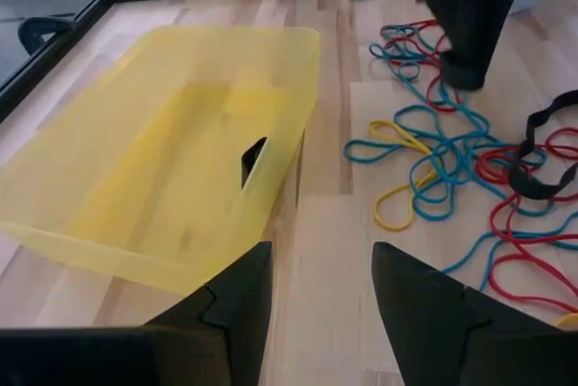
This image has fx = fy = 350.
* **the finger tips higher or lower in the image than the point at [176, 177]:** lower
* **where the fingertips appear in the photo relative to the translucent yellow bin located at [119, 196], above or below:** below
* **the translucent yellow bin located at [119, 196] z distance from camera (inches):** 12
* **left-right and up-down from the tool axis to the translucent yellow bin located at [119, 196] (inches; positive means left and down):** +6, +2
